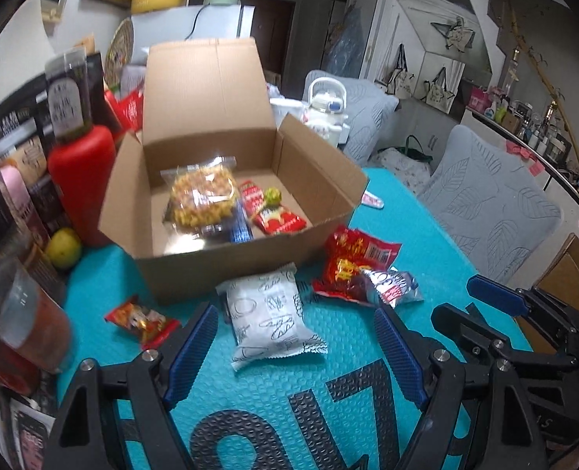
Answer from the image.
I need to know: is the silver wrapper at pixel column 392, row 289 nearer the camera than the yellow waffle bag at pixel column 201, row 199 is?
Yep.
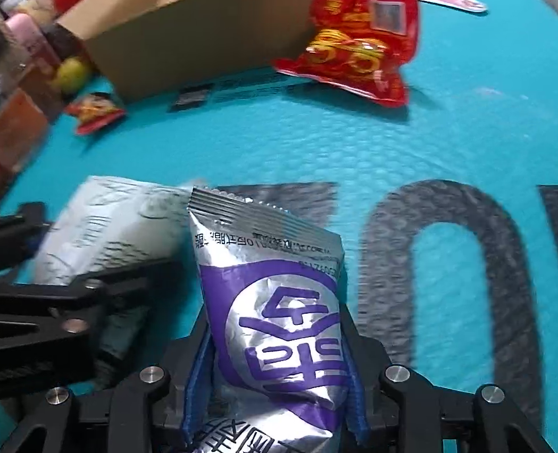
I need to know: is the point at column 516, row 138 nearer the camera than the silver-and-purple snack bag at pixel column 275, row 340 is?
Nope.
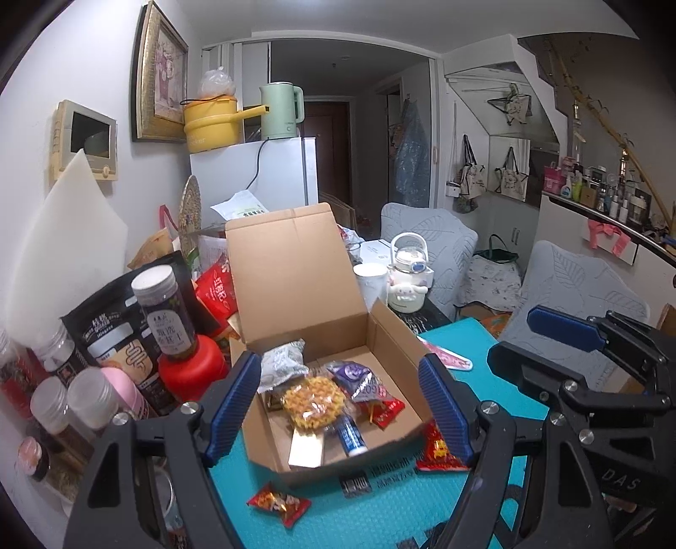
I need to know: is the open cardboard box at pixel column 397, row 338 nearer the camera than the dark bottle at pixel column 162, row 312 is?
Nope.
